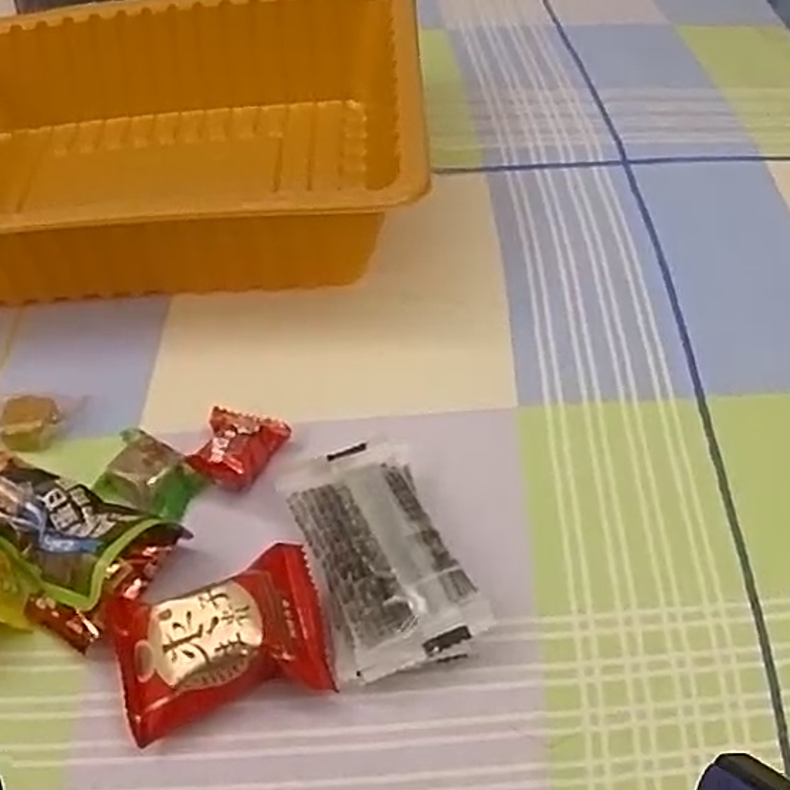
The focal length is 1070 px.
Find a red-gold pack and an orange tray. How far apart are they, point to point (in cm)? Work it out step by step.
Red-gold pack: at (191, 655), depth ≈ 31.4 cm
Orange tray: at (182, 142), depth ≈ 55.2 cm
Offset in the image plane ≈ 24.7 cm
Depth offset = 55.2 − 31.4 = 23.8 cm
Straight-line distance = √(offset in the image plane² + depth offset²) = √(24.7² + 23.8²) = 34.3 cm
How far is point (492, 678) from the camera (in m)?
0.33
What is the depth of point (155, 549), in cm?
35.4
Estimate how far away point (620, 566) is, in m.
0.35
